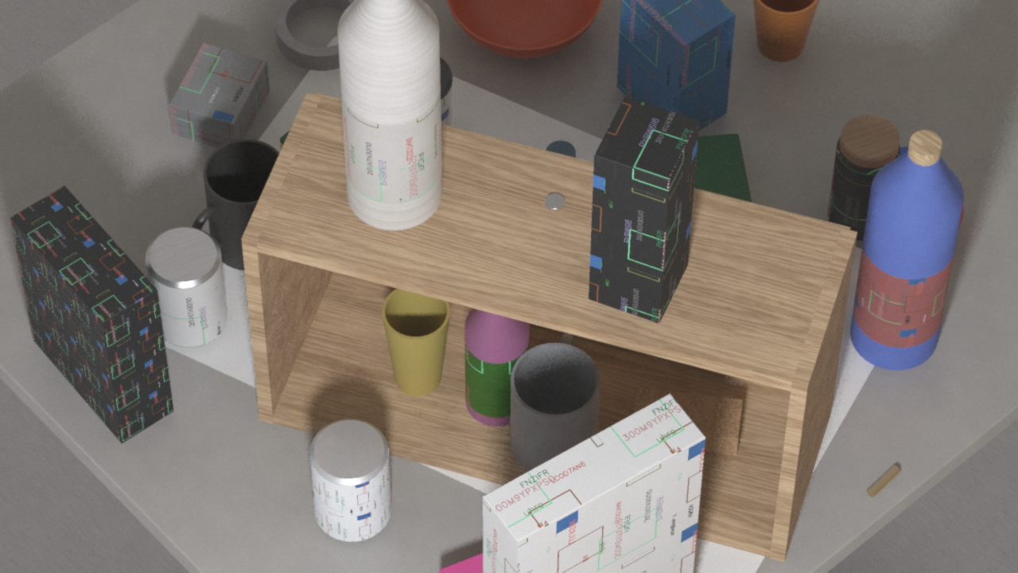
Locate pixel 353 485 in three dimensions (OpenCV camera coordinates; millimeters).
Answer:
(-145, 185, 3232)

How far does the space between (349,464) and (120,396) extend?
9.66 inches

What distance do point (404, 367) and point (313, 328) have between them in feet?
0.444

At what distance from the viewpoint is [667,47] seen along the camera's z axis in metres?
3.498

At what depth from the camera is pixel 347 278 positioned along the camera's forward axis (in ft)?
11.412

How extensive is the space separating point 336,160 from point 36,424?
1.189m

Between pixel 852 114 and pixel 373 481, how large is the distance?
2.353ft

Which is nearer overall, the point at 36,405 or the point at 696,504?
the point at 696,504

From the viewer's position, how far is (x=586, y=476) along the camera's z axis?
3006 mm

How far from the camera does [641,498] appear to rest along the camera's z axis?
304.6 cm

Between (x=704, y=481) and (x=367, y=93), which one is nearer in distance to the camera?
(x=367, y=93)

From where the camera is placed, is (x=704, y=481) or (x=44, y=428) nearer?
(x=704, y=481)

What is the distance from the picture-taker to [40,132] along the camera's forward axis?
3.606m

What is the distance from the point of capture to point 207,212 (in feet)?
11.236

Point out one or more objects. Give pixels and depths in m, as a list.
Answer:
- cup [416, 340]: 3.301 m
- box [93, 313]: 3.223 m

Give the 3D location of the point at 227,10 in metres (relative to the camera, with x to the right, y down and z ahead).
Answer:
(-0.301, -0.295, 3.703)

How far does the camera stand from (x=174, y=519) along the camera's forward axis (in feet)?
10.936

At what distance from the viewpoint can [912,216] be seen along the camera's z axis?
324.0cm
